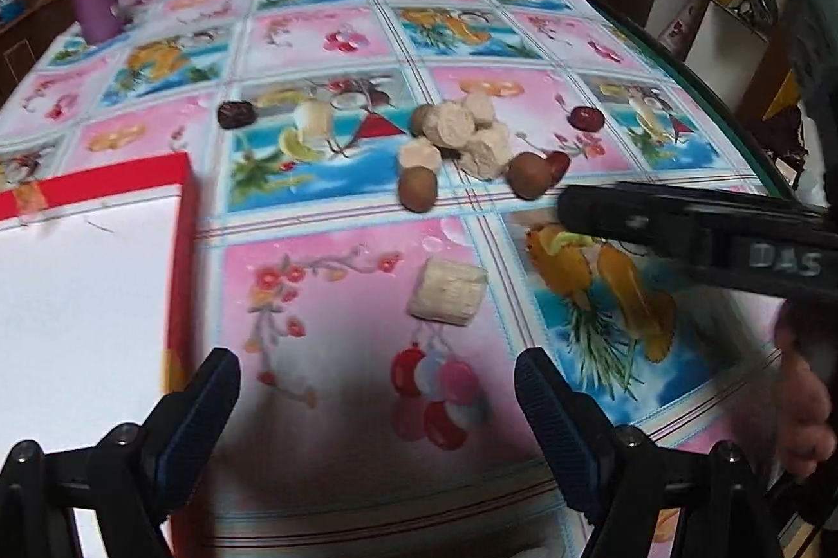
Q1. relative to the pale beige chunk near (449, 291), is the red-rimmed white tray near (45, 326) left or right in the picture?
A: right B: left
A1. B

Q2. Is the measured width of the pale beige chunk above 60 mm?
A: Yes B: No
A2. B

